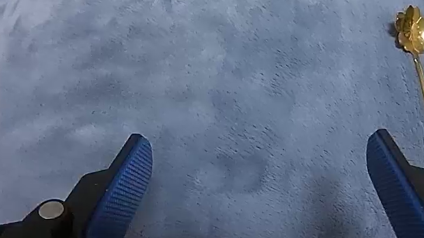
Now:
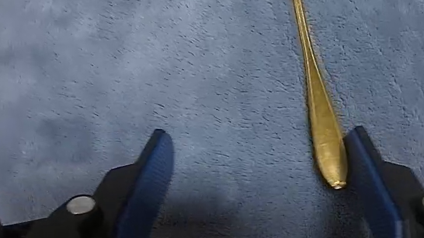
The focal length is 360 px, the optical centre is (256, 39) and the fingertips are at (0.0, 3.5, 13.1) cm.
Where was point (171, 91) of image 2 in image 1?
[335, 142]
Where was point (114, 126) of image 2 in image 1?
[286, 164]
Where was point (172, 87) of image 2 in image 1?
[335, 138]
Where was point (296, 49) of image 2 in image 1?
[422, 118]
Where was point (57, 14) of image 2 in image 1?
[233, 66]
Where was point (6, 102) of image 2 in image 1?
[183, 136]
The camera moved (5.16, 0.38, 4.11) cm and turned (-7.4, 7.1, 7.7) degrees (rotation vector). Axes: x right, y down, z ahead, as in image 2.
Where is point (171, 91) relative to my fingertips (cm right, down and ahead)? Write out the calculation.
Same point in image 1: (335, 142)
Lens distortion: small
With the camera's turn undone = (335, 142) rotated by (7.4, -7.1, -7.7) degrees = (297, 84)
Parallax in x = 297 - 171 = 126 px
Pixels from centre = 297 - 256 = 41 px
Depth = (focal length * move right - pixels from centre * move ahead) / parallax = (360 * 5.16 - 41 * 4.11) / 126 = (1857.6 - 168.51) / 126 = 1689.09 / 126 = 13.4 cm
Right of the camera = (x - centre x) * depth / focal length = (171 - 256) * 13.4 / 360 = -3.2 cm
Down from the camera = (y - centre y) * depth / focal length = (91 - 39) * 13.4 / 360 = 1.9 cm
Offset = (right, down, depth) - fingertips = (-3.2, 1.9, 13.4) - (0.0, 3.5, 13.1) = (-3.2, -1.6, 0.3) cm
Between the fingers? maybe
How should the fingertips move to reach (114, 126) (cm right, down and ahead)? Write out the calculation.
Same point in image 1: (286, 164)
Lens distortion: too large to triangulate
Depth by eye ≈ 12.0 cm
Right of the camera ≈ -5.1 cm
Down from the camera ≈ 3.1 cm
Offset = (right, down, depth) - fingertips = (-5.1, 3.1, 12.0) - (0.0, 3.5, 13.1) = (-5.1, -0.4, -1.1) cm
Between the fingers? no
